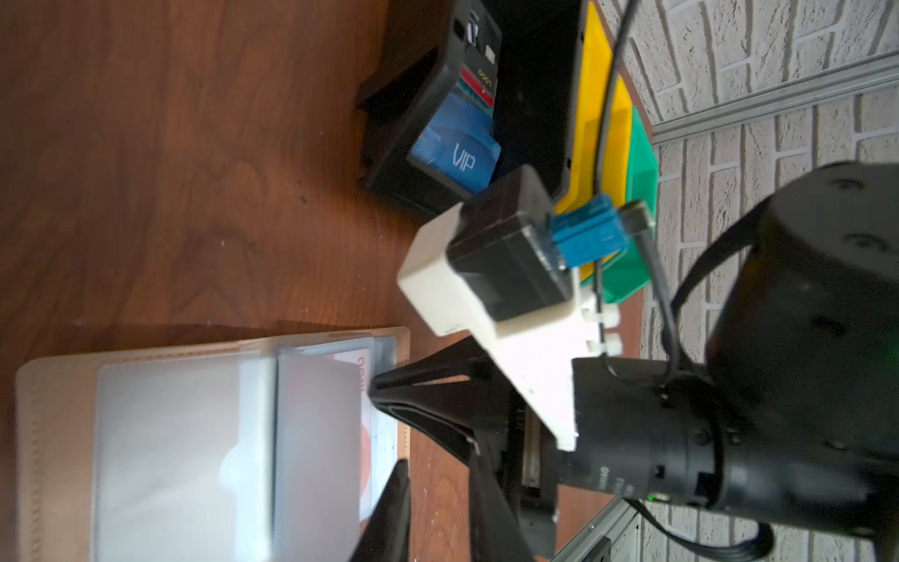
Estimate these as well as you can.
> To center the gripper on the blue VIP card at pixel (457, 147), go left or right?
right
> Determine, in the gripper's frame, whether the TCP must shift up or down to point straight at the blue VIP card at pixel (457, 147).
up
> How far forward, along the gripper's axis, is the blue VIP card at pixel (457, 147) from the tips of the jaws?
approximately 16.9 centimetres
